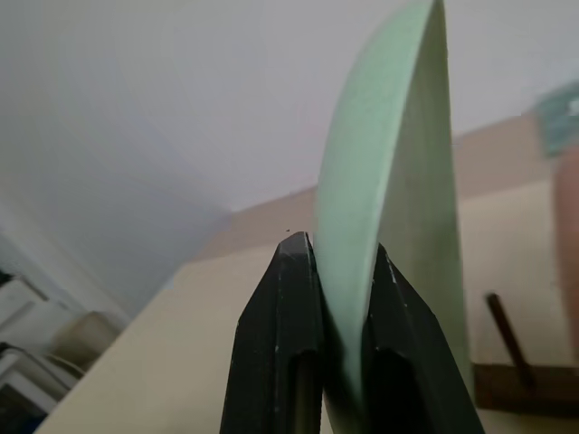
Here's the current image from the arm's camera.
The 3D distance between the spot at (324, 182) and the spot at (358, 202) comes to 1.2 centimetres.
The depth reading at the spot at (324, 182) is 7.3 centimetres.
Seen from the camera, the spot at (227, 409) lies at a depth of 5.4 centimetres.
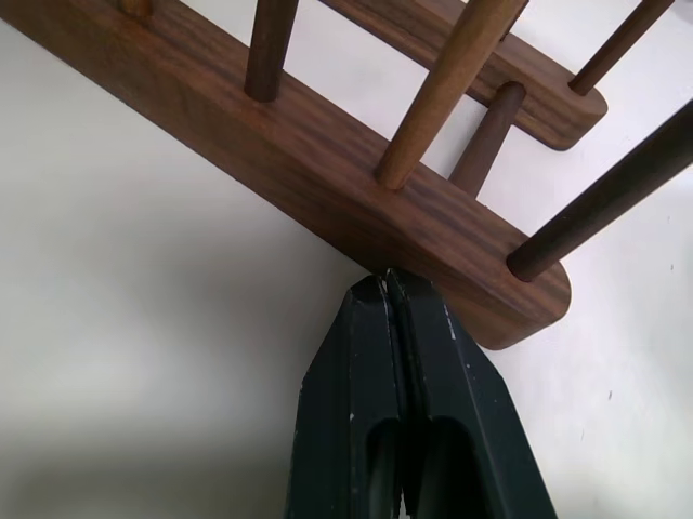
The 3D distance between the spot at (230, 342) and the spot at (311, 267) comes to 2.7 centimetres.
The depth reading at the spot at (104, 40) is 10.3 centimetres.
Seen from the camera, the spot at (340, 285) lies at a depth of 10.7 centimetres.
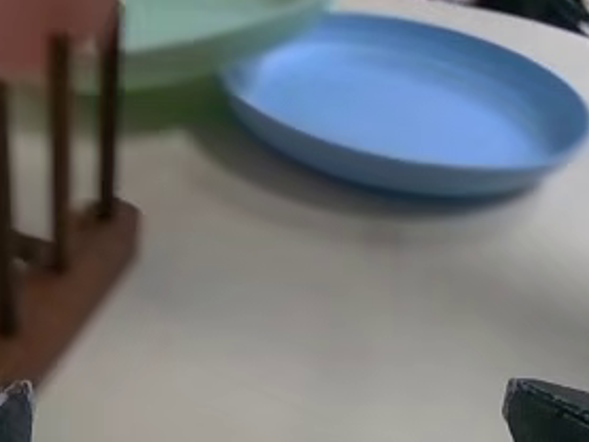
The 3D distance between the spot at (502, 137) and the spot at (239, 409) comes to 27.0 centimetres.
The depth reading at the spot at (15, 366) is 24.3 centimetres.
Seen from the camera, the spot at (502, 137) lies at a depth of 48.1 centimetres.
